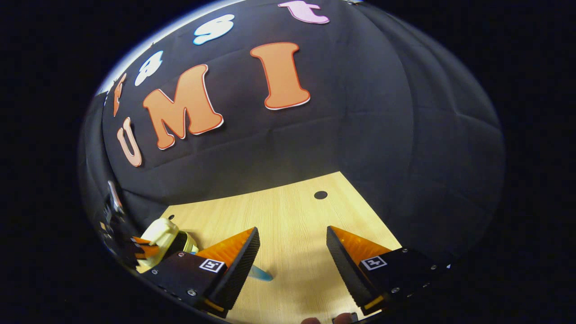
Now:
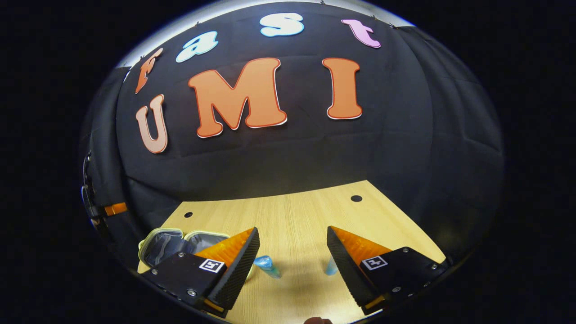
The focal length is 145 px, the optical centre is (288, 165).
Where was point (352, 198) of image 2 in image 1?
[315, 194]
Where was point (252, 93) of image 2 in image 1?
[188, 103]
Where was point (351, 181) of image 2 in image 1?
[320, 174]
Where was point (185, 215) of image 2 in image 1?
[169, 217]
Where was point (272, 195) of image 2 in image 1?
[238, 194]
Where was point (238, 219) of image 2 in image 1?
[206, 219]
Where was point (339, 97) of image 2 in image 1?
[275, 85]
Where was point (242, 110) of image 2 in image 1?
[184, 120]
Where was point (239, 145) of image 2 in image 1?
[191, 152]
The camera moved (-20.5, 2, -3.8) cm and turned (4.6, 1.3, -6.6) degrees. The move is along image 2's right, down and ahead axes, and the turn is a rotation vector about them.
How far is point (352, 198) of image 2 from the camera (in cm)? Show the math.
Same point in image 1: (315, 194)
Lens distortion: too large to triangulate
Estimated depth: about 58.0 cm
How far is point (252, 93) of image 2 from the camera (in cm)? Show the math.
Same point in image 1: (188, 103)
Lens distortion: too large to triangulate
Estimated depth: about 42.7 cm
